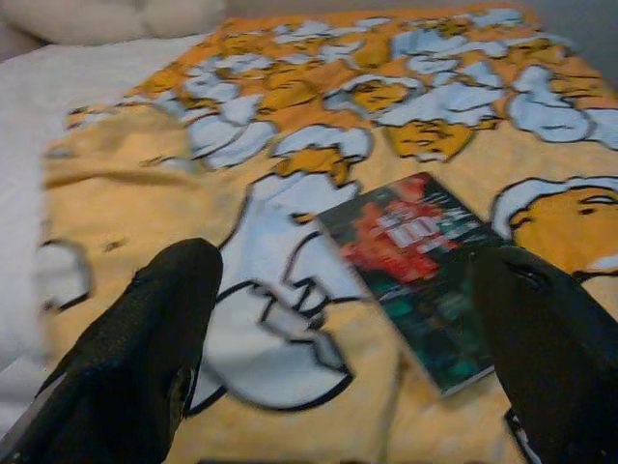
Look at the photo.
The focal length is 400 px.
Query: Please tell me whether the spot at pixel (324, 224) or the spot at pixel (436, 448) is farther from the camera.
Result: That's the spot at pixel (324, 224).
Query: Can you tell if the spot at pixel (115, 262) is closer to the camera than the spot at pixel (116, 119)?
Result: Yes.
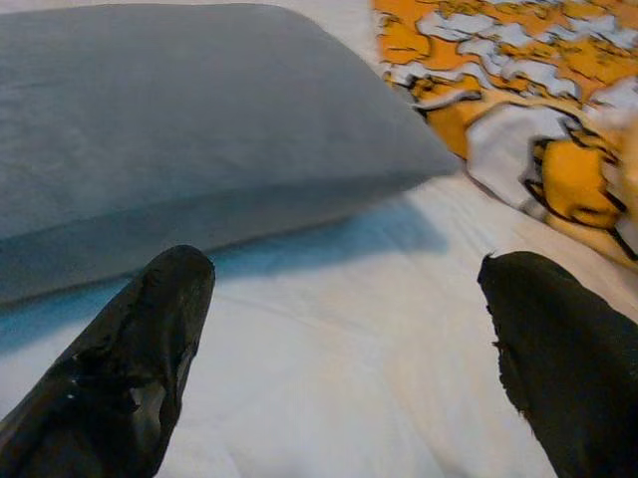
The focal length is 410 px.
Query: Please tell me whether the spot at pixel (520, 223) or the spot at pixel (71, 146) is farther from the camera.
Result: That's the spot at pixel (520, 223).
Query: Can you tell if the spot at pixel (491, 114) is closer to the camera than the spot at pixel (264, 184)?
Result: No.
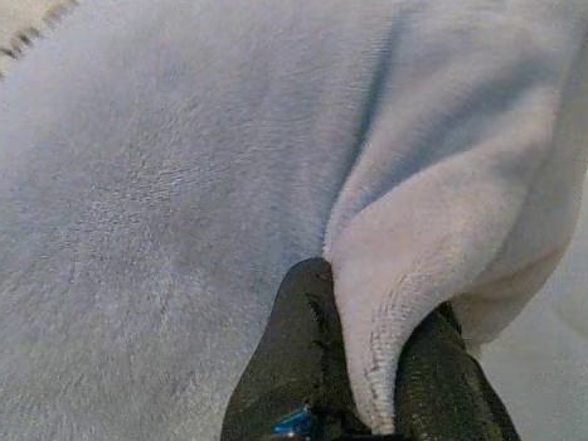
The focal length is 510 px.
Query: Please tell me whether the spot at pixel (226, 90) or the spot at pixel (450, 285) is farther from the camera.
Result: That's the spot at pixel (226, 90).
